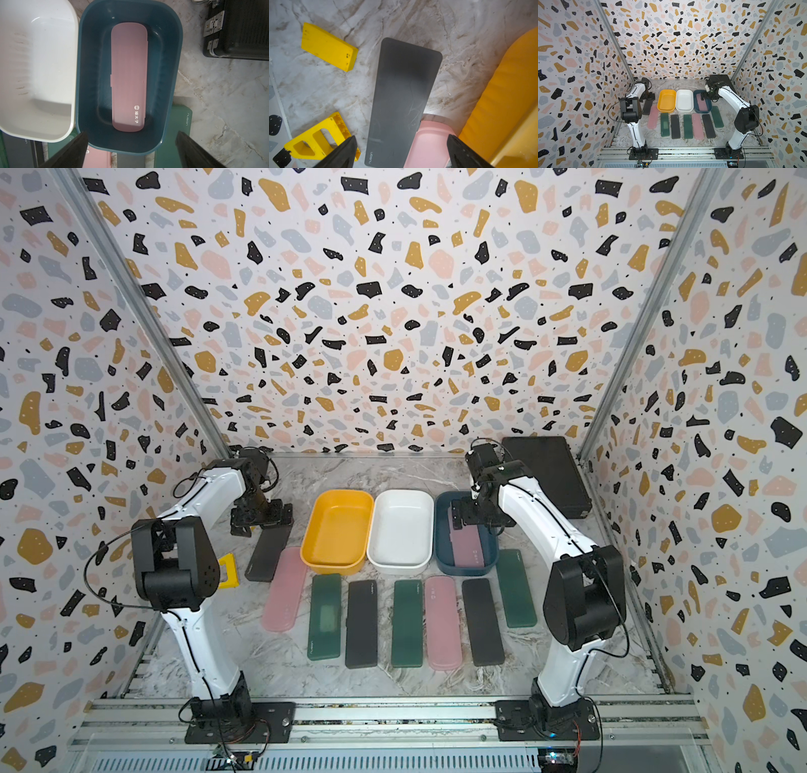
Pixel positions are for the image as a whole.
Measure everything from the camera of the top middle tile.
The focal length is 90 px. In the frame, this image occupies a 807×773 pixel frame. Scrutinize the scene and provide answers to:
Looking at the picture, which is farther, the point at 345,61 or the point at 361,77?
the point at 361,77

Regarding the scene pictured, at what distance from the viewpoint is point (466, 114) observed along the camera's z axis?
0.15 meters

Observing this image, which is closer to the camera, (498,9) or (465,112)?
(498,9)

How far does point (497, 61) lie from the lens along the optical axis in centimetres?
12.4

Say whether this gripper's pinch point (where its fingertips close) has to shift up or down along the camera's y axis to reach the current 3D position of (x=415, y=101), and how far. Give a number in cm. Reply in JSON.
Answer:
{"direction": "up", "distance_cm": 3.3}

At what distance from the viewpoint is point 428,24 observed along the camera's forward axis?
0.12 m

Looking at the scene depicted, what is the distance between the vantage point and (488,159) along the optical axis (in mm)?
96

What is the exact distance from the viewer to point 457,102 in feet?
0.48

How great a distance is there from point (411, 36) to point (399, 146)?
5.90 inches

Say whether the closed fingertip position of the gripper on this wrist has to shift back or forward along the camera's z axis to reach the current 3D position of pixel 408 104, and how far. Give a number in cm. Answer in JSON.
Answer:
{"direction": "forward", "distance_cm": 2.7}

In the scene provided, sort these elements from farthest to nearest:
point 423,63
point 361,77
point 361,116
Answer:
1. point 361,116
2. point 361,77
3. point 423,63

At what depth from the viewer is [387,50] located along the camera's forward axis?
10.1cm

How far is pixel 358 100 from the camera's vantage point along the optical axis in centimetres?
15.2

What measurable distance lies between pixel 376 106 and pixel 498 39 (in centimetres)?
17.3

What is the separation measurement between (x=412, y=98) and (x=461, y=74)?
77 millimetres

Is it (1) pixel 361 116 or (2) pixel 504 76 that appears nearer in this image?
(2) pixel 504 76

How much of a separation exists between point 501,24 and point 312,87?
0.27m

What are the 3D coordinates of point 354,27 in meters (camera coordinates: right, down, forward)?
(-0.060, -0.070, 0.119)

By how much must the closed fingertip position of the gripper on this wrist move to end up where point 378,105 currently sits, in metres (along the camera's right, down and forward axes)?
(-0.031, -0.028, 0.029)

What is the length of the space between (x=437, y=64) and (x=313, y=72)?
17.4 cm

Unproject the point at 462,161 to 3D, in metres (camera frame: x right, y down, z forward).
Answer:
(0.047, 0.054, 0.073)

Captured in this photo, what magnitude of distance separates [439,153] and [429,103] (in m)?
0.09

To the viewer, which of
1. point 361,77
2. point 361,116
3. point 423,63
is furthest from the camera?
point 361,116

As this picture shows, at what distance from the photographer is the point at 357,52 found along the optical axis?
0.421 feet

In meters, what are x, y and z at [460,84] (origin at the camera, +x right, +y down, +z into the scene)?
(0.085, -0.003, 0.136)

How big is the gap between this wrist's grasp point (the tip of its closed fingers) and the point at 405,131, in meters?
0.04

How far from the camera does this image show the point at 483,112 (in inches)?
4.75
